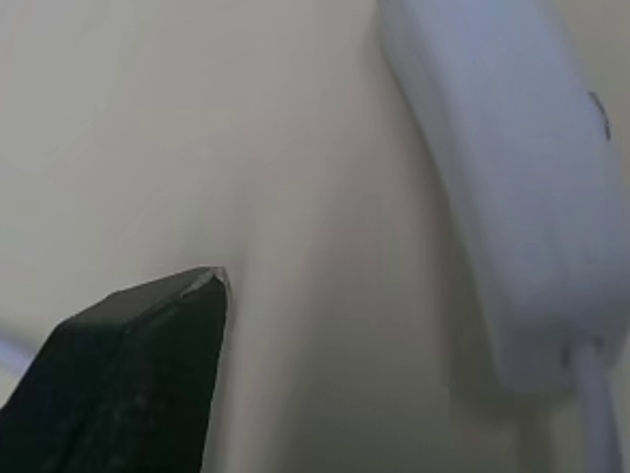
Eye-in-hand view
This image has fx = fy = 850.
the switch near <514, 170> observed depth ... 8cm
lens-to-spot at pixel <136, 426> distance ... 8cm
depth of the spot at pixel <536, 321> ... 8cm
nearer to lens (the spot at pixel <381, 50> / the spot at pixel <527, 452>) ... the spot at pixel <527, 452>
